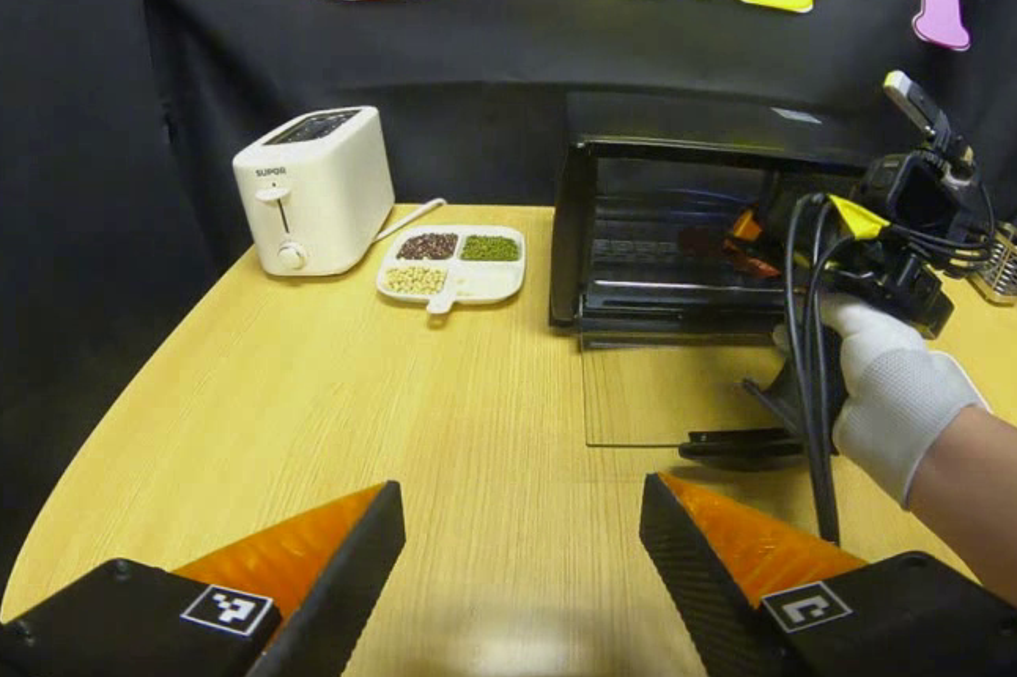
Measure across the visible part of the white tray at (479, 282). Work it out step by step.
Physical size ~ 15.1 cm
Edges: (380, 270), (525, 270)
Size in the image = 525 - 380 = 145 px
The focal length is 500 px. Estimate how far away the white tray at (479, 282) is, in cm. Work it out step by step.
Depth = focal length * physical size / size in the image = 500 * 15.1 / 145 = 52.1 cm
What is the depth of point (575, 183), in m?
0.36
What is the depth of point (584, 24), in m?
0.58
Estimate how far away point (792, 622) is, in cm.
6.0
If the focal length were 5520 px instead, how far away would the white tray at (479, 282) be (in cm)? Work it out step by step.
Depth = focal length * physical size / size in the image = 5520 * 15.1 / 145 = 574.8 cm
